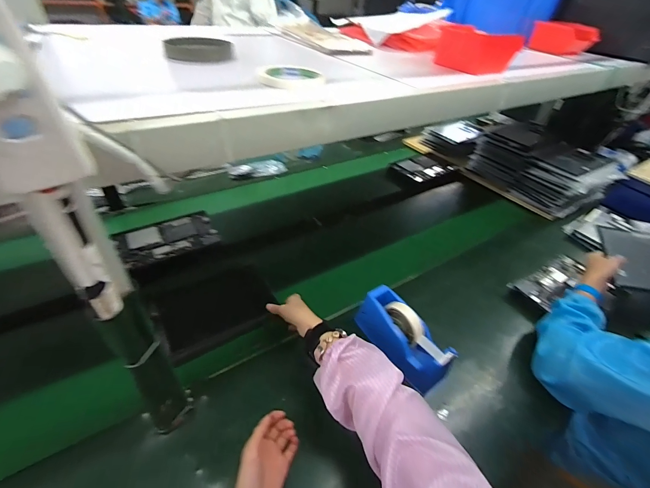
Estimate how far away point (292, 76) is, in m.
0.464
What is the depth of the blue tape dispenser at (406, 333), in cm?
62.6
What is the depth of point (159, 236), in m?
0.829
